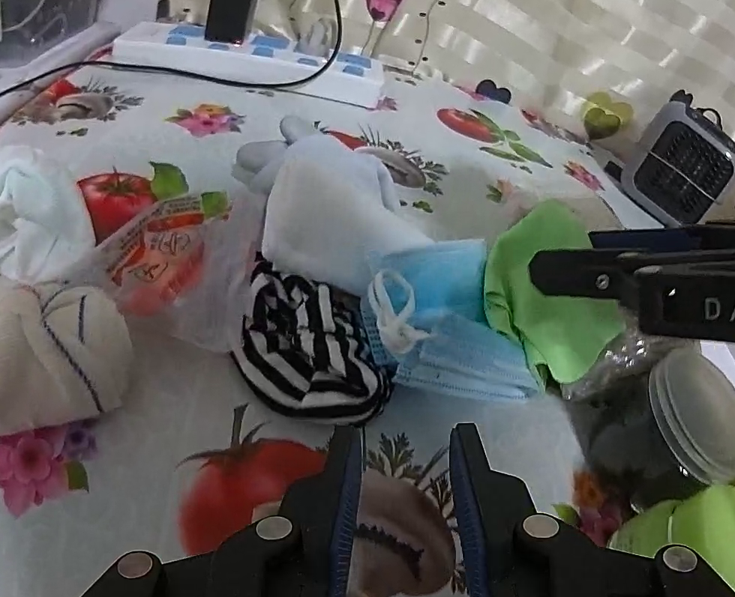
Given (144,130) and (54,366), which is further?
(144,130)

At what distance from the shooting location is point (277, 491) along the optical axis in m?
0.155

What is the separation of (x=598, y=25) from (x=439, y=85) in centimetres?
21.2

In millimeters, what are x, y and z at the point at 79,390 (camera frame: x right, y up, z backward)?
(-94, -28, -126)

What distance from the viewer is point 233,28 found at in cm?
35.4

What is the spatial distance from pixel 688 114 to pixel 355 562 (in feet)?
1.690

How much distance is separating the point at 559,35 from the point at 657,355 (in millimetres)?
431

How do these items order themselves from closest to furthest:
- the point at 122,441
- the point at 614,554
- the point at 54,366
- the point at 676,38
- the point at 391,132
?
the point at 614,554 < the point at 54,366 < the point at 122,441 < the point at 391,132 < the point at 676,38

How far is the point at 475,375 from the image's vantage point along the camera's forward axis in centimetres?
18.3

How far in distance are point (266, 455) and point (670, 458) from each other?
0.165 metres

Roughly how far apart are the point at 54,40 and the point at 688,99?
779 mm

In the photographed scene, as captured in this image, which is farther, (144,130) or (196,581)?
(144,130)

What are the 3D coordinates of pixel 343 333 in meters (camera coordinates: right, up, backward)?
(-0.009, -0.013, -0.174)

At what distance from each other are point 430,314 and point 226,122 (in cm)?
23.2

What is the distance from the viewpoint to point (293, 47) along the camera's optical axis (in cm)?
39.3

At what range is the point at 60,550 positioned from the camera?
0.373ft

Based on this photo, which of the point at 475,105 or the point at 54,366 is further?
the point at 475,105

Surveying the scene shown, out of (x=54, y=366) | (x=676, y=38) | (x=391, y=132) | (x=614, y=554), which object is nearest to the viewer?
(x=614, y=554)

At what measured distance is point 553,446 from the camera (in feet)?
0.659

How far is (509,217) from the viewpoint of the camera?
1.084 ft

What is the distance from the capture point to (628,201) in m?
0.462

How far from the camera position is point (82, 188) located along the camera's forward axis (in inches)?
8.94

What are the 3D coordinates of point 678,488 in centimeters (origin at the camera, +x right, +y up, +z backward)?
(13.5, -8.2, -15.5)
